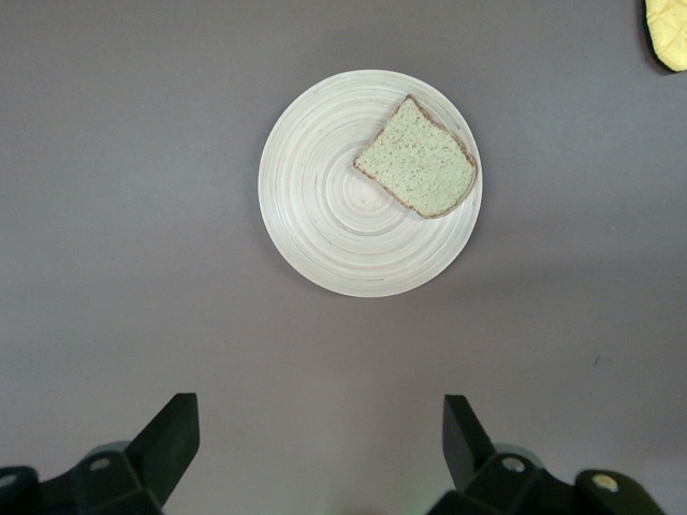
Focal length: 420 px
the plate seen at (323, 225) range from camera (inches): 23.4
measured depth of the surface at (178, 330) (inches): 25.2
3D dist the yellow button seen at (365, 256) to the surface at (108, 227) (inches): yellow button not found
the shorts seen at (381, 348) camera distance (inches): no shorts in view
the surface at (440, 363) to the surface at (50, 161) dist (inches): 25.7
